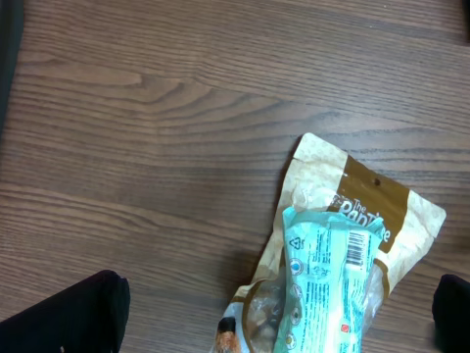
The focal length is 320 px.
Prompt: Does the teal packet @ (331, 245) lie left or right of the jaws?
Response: right

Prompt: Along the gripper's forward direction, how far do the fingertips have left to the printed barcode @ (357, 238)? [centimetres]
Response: 12.9 centimetres

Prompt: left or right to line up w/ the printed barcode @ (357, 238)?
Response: right

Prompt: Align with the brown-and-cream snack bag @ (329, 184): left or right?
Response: right

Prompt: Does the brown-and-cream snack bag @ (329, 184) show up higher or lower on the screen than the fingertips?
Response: higher

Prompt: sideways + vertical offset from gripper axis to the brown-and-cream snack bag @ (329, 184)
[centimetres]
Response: right: 4.5 centimetres and down: 4.9 centimetres

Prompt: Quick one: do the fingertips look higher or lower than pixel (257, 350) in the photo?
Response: higher

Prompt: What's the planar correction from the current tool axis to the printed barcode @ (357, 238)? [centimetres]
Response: right: 6.4 centimetres and down: 7.8 centimetres

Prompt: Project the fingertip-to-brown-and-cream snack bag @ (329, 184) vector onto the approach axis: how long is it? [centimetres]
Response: 16.2 centimetres

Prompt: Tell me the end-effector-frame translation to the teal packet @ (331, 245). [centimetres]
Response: right: 4.3 centimetres, down: 8.2 centimetres and forward: 12.5 centimetres

